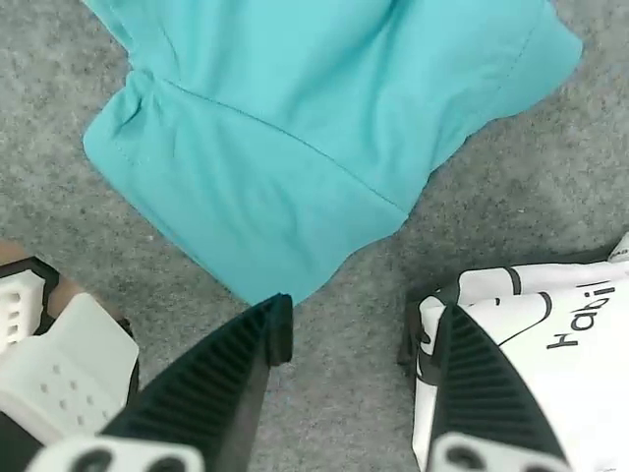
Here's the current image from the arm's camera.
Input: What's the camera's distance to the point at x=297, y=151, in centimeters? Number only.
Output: 22.4
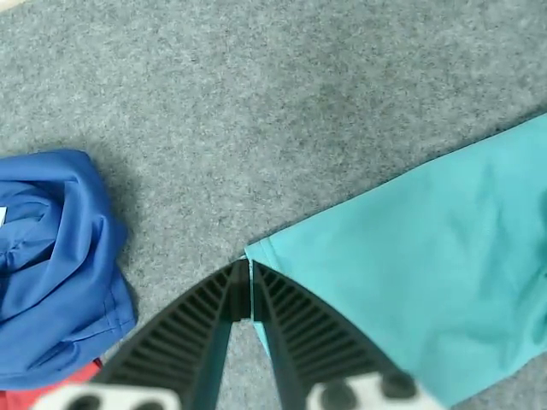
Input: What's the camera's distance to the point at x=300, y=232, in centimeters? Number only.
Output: 26.7
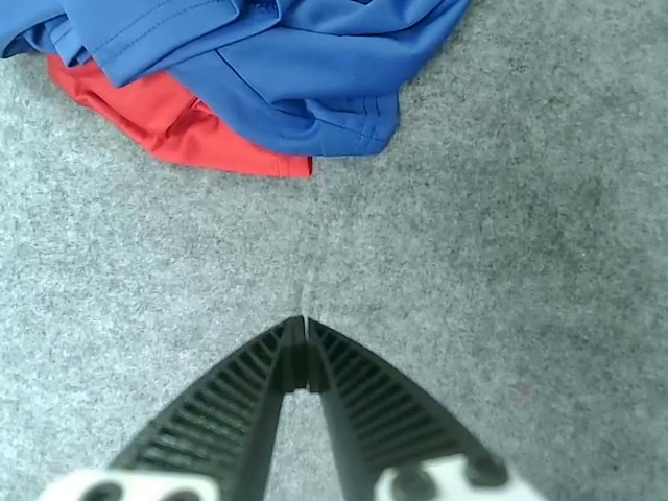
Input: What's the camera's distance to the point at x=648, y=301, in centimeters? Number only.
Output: 24.3
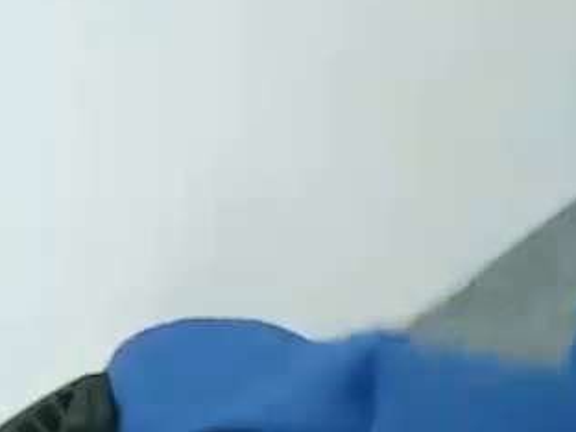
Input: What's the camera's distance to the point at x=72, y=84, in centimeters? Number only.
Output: 46.7
